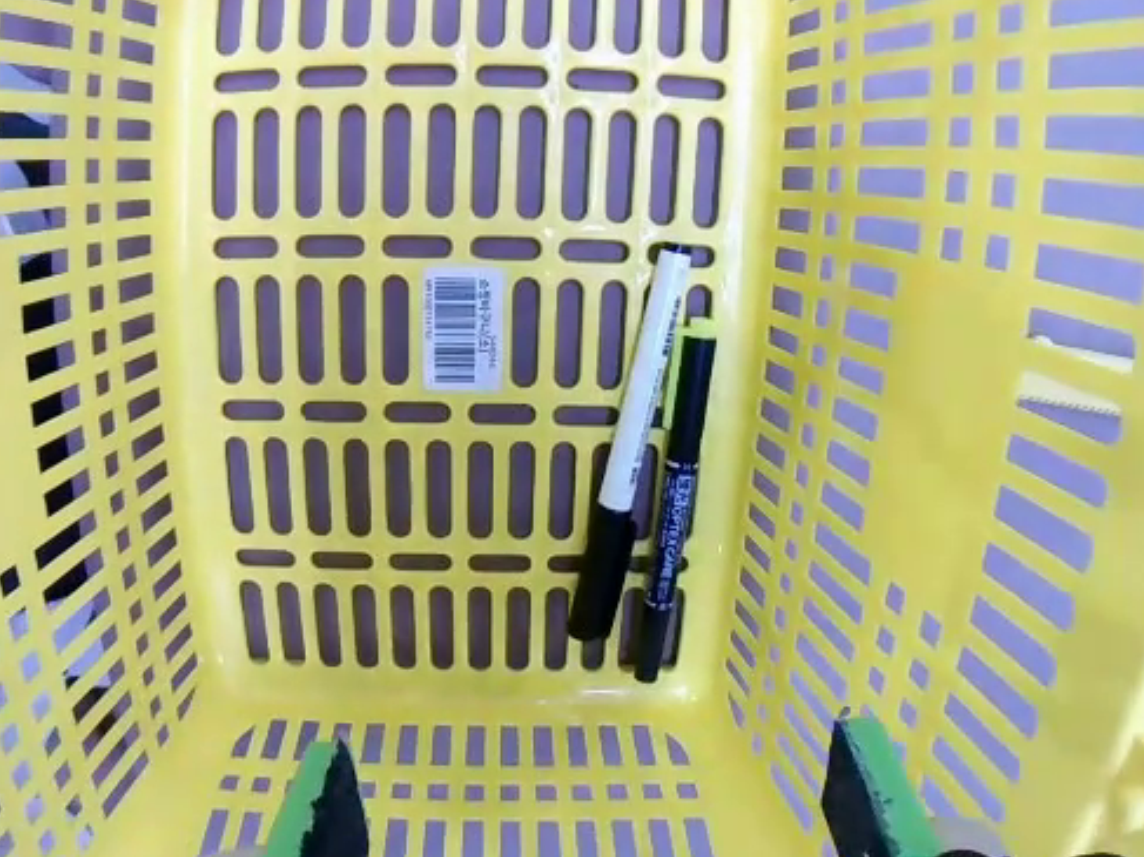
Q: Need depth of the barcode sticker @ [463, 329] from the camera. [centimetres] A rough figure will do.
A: Somewhere near 27 centimetres.
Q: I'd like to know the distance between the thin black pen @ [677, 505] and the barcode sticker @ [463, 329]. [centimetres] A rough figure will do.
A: It's about 9 centimetres.
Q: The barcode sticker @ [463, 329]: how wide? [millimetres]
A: Around 25 millimetres across.
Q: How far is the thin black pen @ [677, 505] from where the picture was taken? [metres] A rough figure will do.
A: Approximately 0.29 metres.
